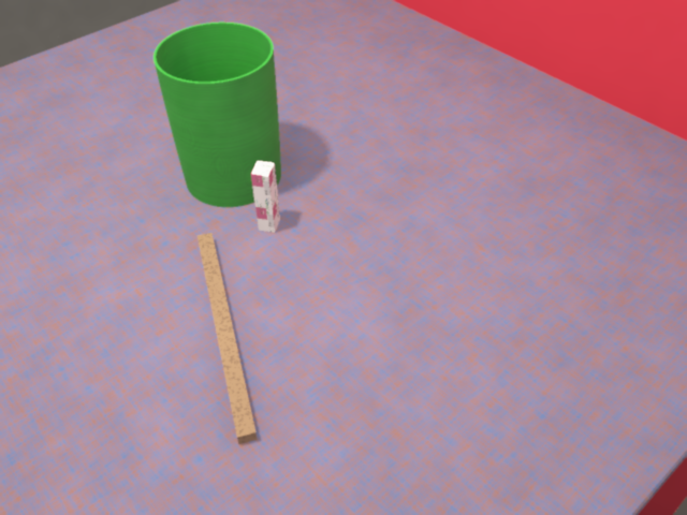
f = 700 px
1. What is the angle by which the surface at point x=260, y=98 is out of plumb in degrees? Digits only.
1
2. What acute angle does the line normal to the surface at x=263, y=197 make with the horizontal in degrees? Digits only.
0
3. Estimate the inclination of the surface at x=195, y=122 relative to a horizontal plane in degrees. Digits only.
89
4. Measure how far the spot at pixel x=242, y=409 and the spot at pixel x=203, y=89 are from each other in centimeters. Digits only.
34.4
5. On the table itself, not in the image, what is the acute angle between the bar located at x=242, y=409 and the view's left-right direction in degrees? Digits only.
74
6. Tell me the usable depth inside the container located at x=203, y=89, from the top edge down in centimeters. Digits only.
18.0
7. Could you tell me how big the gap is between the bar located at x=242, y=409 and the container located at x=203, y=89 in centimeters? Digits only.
5.9
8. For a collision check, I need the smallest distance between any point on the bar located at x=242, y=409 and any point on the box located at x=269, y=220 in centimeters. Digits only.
5.6
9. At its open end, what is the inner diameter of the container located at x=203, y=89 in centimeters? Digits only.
13.1
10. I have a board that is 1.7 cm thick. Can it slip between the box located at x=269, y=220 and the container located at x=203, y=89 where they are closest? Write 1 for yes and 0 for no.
1
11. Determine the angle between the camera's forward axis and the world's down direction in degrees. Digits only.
44
